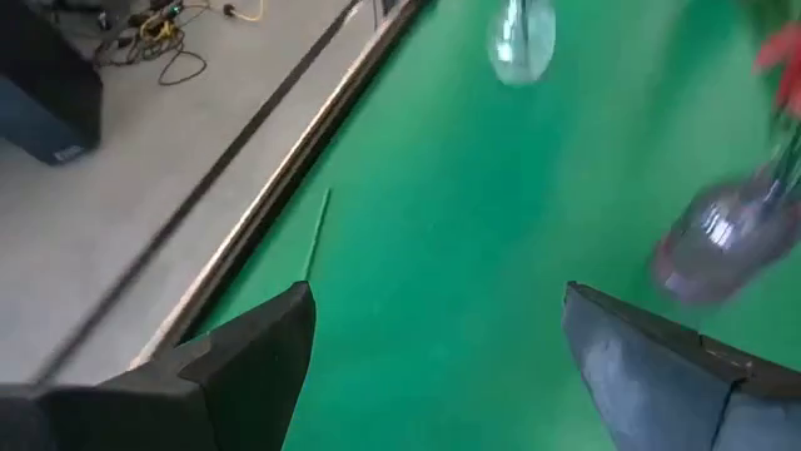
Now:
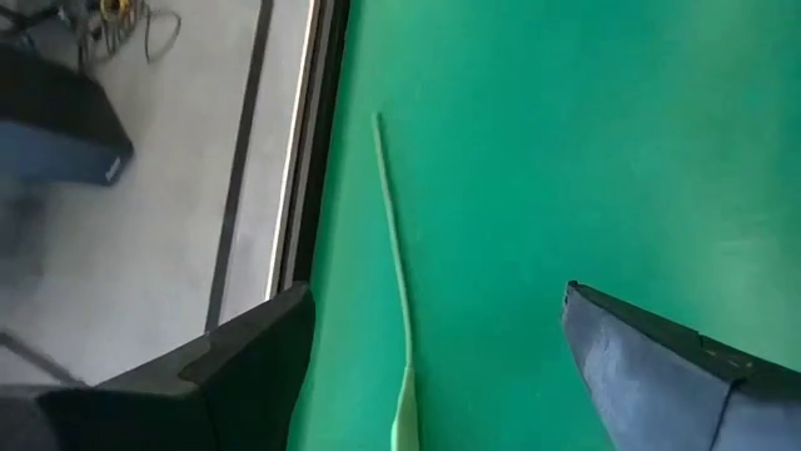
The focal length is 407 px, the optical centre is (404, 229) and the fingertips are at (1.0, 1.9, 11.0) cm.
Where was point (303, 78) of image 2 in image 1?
[295, 154]
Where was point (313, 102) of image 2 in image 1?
[290, 172]
